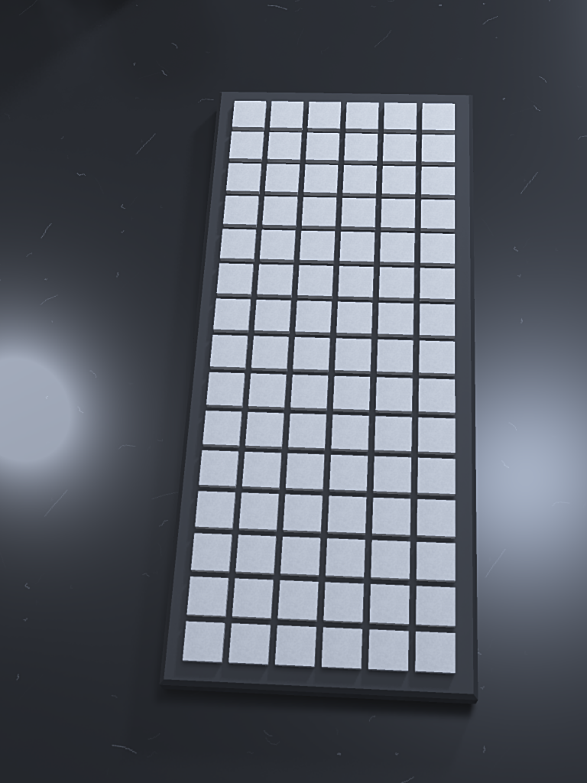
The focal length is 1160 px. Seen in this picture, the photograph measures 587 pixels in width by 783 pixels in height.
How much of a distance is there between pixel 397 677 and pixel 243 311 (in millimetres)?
180

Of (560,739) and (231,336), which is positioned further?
(231,336)

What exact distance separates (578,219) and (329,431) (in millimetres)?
170

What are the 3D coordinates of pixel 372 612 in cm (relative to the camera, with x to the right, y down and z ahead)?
(3.3, 9.1, 47.8)

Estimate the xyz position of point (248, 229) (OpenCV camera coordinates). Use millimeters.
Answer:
(-22, -78, 556)

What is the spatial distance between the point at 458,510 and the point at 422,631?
56mm

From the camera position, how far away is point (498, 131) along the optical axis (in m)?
0.592

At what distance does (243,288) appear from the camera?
0.543 meters

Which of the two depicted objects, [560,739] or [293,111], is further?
[293,111]

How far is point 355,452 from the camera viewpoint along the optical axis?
51.0 cm

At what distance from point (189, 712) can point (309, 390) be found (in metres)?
0.148

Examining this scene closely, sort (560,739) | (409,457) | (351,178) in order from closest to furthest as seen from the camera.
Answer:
(560,739) → (409,457) → (351,178)

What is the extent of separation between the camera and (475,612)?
48.0cm

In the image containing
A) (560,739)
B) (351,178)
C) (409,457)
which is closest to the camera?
(560,739)

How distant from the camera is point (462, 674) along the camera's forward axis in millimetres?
469

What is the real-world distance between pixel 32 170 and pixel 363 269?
18.5cm

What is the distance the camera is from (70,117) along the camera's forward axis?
609 mm

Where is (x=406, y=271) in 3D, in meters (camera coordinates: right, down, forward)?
(0.053, -0.056, 0.542)

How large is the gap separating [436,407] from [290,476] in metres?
0.072

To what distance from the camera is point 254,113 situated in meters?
0.583

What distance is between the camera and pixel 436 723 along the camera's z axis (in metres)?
0.475

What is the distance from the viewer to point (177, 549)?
0.496 meters
